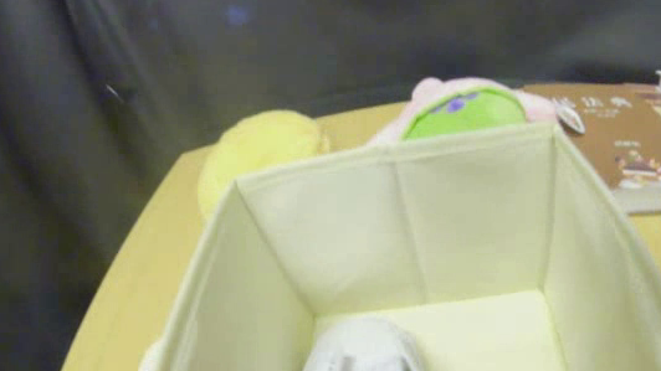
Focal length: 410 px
The point at (454, 13): more than 1500 millimetres from the lens or not? True or false? Answer: False
The point at (362, 1): more than 980 millimetres from the lens or not? True or false? Answer: False
The point at (547, 274): more than 160 millimetres from the lens or not? True or false? Answer: True
The point at (265, 91): more than 1700 millimetres from the lens or not? True or false? Answer: False
The point at (538, 298): more than 500 millimetres from the lens or not? True or false? Answer: False
The point at (137, 321): more than 200 millimetres from the lens or not? True or false? Answer: True
In this picture, how far from the camera is the point at (241, 96), in mm? Answer: 785
